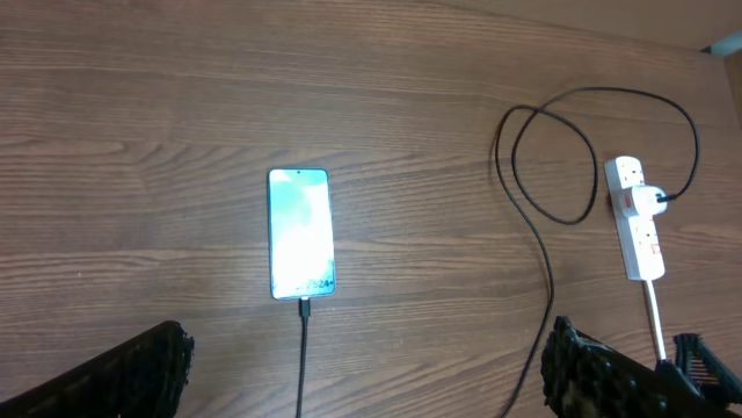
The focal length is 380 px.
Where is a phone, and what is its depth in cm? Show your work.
Location: (299, 214)
Edges: (299, 169), (303, 296)
Apparent size = √((303 - 299)² + (296 - 169)²) = 127 px
Physical size ≈ 15.6 cm
Distance from the camera = focal length × physical size / apparent size = 380 × 15.6 / 127 = 46.7 cm
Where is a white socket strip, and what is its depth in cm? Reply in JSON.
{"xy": [642, 260], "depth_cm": 60.7}
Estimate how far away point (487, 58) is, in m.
0.62
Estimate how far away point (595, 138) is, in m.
0.66
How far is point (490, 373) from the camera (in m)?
0.51
